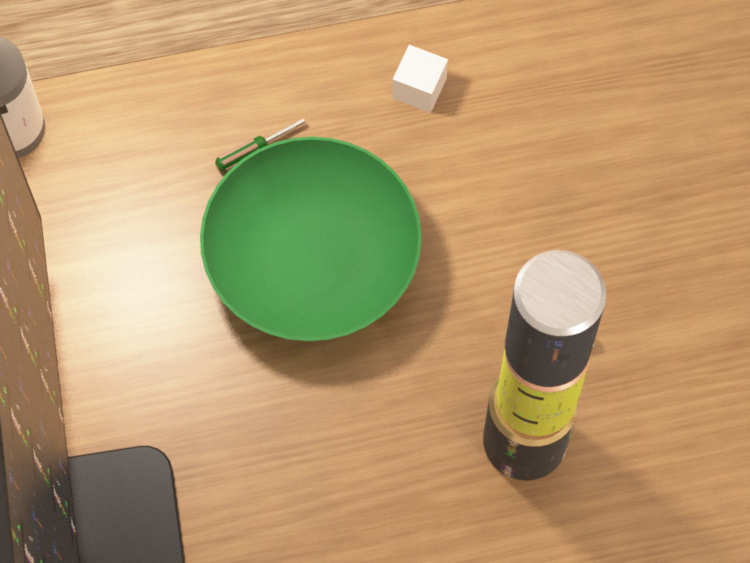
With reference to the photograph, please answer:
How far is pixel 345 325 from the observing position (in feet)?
5.830

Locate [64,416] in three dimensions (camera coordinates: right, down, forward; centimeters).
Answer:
(-27.4, 11.9, 177.2)

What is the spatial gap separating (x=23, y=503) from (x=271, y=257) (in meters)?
0.525

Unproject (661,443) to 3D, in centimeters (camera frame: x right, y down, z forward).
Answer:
(25.1, 14.2, 176.3)

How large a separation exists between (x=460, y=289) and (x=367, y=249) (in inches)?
3.63

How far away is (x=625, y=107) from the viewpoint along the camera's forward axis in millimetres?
1884

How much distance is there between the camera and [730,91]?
6.201 feet

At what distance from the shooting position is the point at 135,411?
1.774 metres

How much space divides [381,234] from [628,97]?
0.898 ft

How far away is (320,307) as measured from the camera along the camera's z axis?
1.805m

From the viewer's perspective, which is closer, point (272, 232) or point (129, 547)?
point (129, 547)

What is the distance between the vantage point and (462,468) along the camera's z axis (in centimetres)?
175.4

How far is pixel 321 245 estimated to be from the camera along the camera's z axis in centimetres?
182.8

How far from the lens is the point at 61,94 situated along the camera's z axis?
189.0 centimetres

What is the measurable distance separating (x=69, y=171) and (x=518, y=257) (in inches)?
16.59

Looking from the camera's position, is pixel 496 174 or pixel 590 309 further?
pixel 496 174

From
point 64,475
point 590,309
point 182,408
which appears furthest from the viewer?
point 182,408

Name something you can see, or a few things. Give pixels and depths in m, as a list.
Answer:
- screwdriver (249, 148): 1.851 m
- bowl (310, 238): 1.831 m
